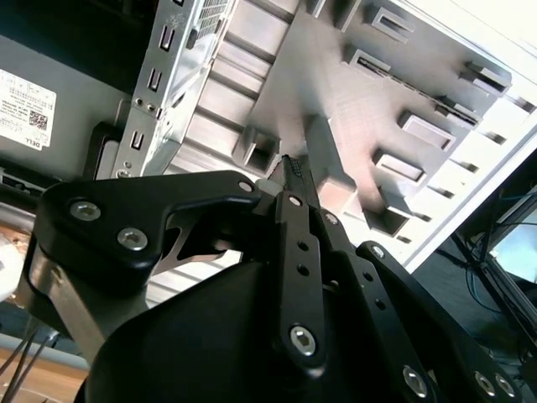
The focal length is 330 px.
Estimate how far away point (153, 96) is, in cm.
17.6
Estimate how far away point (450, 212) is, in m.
0.413
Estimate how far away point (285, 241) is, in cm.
9.5
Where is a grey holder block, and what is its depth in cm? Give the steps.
Pixel: (256, 151)
Endpoints: (249, 170), (265, 133)
Apparent span = √((265 - 249)² + (170 - 133)²) = 40 px
Physical span ≈ 4.4 cm
Distance from the camera = focal length × physical span / apparent span = 330 × 4.4 / 40 = 36.3 cm
